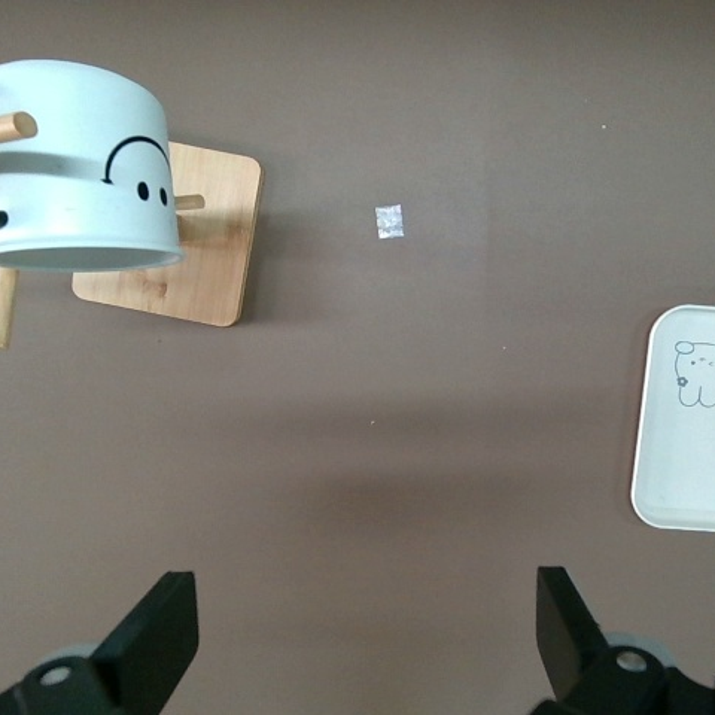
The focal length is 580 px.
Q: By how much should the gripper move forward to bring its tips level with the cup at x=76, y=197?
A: 11.4cm
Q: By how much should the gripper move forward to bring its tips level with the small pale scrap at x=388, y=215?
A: 40.0cm
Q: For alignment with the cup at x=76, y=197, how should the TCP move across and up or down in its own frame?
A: left: 14.4cm, up: 13.0cm
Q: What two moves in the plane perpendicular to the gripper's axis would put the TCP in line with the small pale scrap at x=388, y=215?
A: left: 0.8cm, up: 16.9cm
